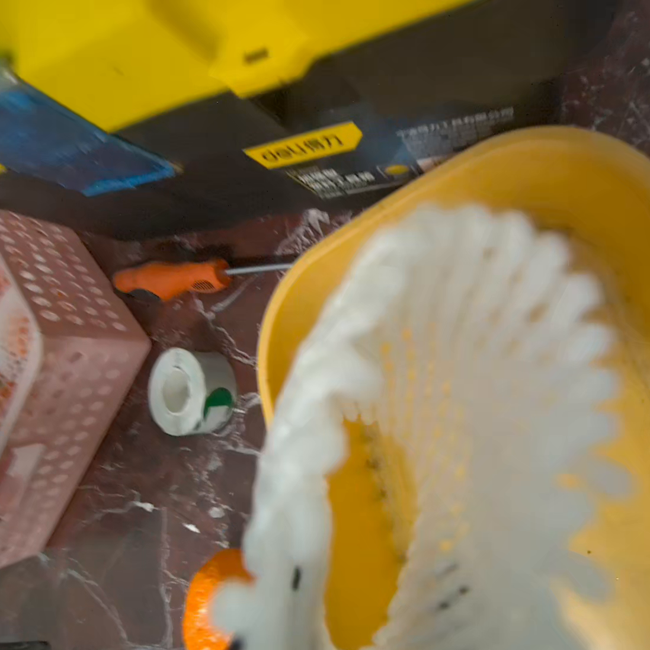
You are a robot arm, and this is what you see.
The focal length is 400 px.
### From the wrist camera's view, if the gripper slides left, is it moving away from or toward the orange-handled screwdriver seen at (167, 279)?
Options: away from | toward
toward

### Does the round firm orange seen at (207, 643) come after or before the image centre in a left-to-right scan?
Options: after | before
before

### Seen from the camera, to align the gripper with the tape roll seen at (191, 378), should I move the gripper right or left?
Options: right | left
left

